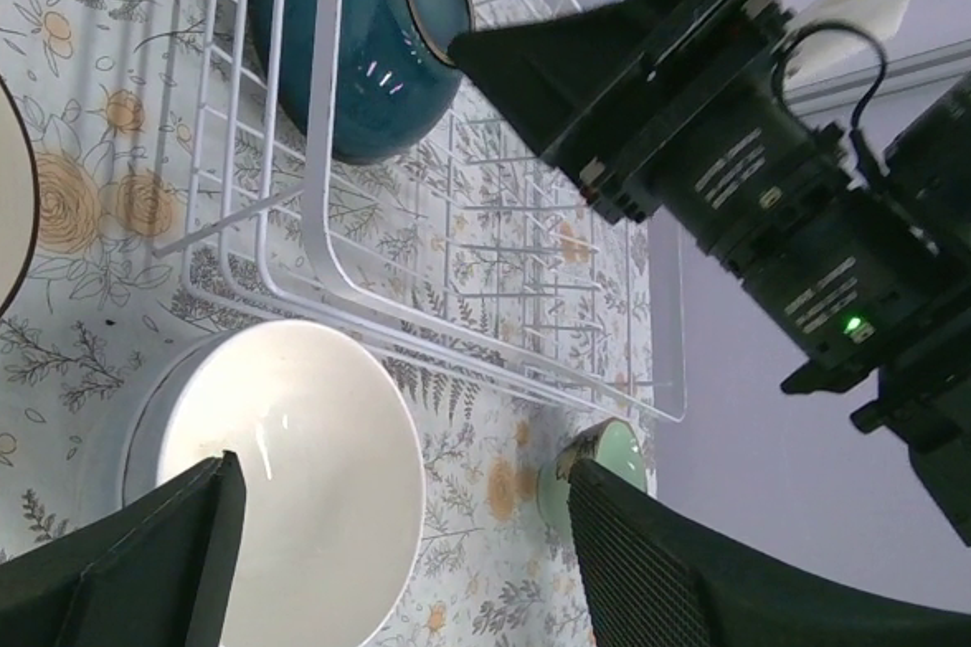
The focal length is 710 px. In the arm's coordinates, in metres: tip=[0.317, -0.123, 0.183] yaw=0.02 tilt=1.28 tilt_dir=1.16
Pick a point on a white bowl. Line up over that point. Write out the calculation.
White bowl: pixel (284, 492)
Spot straight below the gripper: (8, 481)
Error right in the image ~ 0.091 m
Error up in the image ~ -0.002 m
Image right, in the arm's axes = (cos(yaw), sin(yaw)) = (cos(0.02), sin(0.02)) = (1.000, 0.020)
Image up, in the arm's axes = (-sin(yaw), cos(yaw)) = (-0.020, 1.000)
Move = error right * image right + error up * image up = 0.091 * (1.000, 0.020) + (-0.002) * (-0.020, 1.000) = (0.091, 0.000) m
Target = tip + move = (0.317, -0.123) + (0.091, 0.000) = (0.408, -0.123) m
Length of the move = sqrt(0.091**2 + 0.000**2) = 0.091 m
Already lined up (within 0.02 m)? 0.091 >= 0.02, so no
